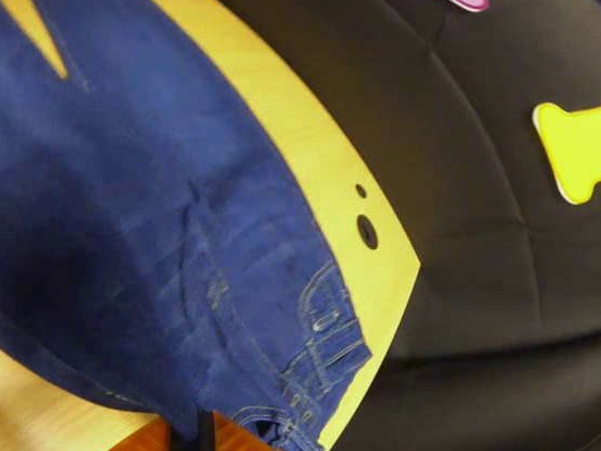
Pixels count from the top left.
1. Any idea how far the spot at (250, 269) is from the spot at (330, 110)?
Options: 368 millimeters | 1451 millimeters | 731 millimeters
368 millimeters
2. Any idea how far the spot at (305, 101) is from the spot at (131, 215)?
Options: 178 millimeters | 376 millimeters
376 millimeters
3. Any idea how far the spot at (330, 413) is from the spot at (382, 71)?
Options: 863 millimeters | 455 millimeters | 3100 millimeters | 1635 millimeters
455 millimeters
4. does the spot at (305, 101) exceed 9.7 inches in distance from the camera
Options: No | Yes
Yes
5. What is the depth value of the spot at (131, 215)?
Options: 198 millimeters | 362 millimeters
198 millimeters
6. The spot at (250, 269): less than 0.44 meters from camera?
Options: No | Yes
Yes
